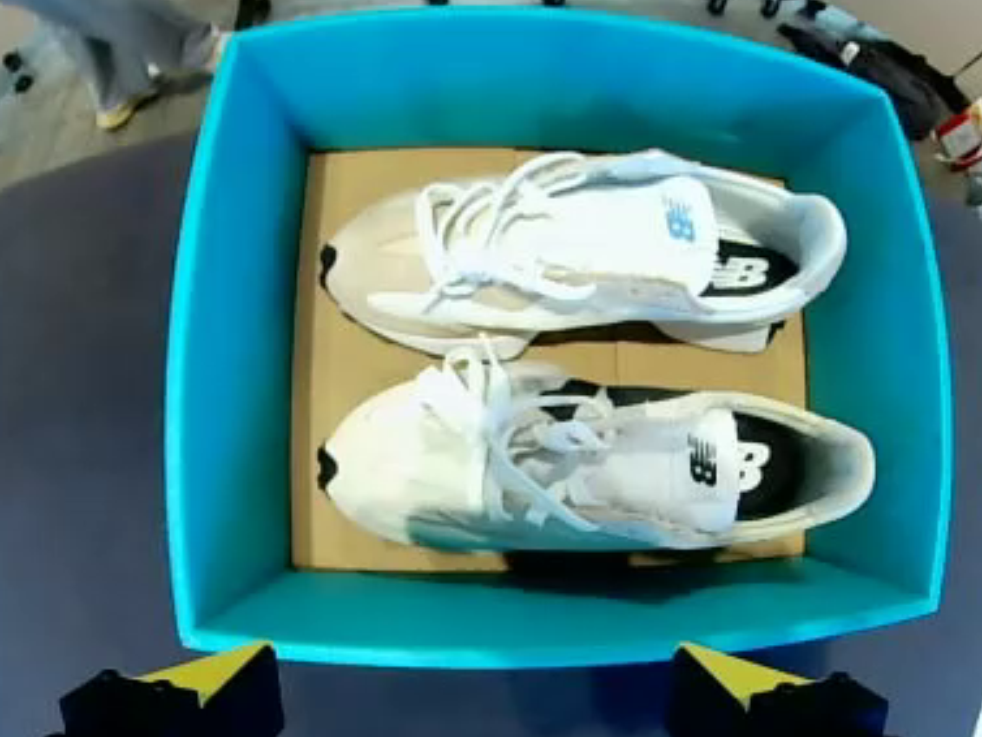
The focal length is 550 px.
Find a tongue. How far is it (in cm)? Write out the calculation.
Position in the image: (668, 470)
Edges: (655, 420), (655, 516)
Apparent size = 516 − 420 = 96 px
Actual size ≈ 4.3 cm
Distance from the camera = focal length × actual size / apparent size = 550 × 4.3 / 96 = 24.6 cm
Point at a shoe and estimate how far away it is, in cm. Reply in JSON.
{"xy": [652, 235], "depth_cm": 23.6}
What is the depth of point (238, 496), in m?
0.257
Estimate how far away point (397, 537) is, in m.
0.282
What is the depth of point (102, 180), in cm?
33.9
